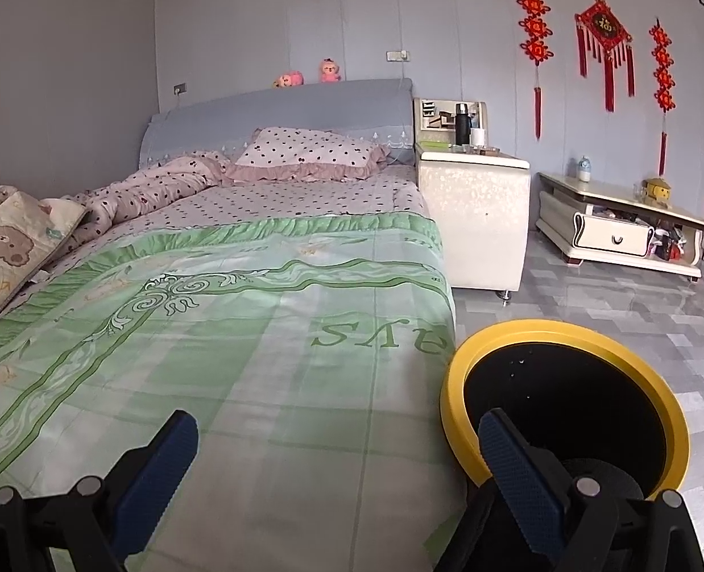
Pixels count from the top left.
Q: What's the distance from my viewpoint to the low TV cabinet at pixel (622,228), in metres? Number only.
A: 1.624
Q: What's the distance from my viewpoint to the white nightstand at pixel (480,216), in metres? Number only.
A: 1.308
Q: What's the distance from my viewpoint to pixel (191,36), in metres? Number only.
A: 2.084
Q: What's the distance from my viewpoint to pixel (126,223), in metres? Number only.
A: 1.209
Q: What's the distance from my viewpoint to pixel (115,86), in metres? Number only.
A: 1.812
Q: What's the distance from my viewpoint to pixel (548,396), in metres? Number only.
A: 0.380
